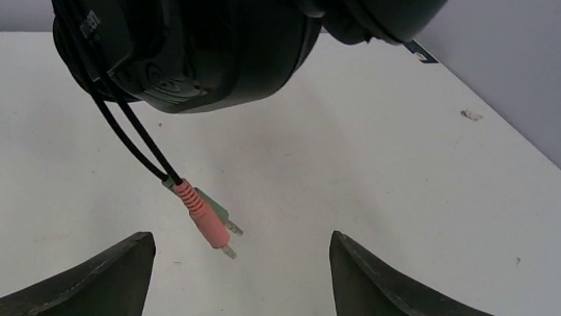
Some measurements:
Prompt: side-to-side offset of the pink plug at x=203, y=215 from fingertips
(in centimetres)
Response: 1.4 left

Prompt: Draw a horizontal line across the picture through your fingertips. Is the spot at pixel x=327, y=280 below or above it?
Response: Below.

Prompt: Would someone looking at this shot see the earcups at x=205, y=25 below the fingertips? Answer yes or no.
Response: No.

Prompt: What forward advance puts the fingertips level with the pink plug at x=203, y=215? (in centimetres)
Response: 0.8

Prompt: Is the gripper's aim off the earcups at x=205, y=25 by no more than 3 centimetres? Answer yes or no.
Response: No.

